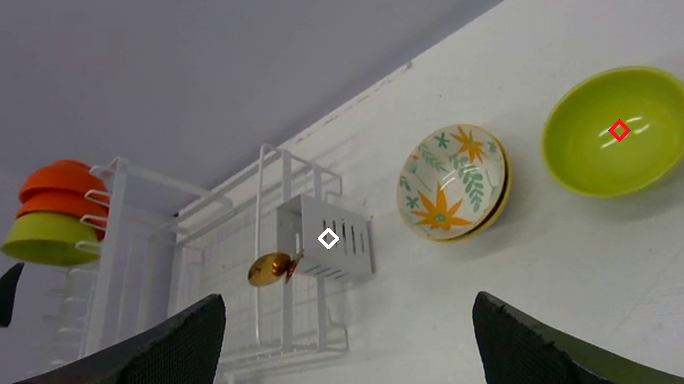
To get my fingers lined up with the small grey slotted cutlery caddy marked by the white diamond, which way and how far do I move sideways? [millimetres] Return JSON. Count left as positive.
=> {"left_mm": 29}
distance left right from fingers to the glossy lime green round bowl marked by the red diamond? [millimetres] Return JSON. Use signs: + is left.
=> {"left_mm": -233}
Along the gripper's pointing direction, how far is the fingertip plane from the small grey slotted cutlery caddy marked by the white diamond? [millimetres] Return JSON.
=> {"result_mm": 251}
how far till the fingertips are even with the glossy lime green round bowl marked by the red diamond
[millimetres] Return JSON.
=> {"result_mm": 237}
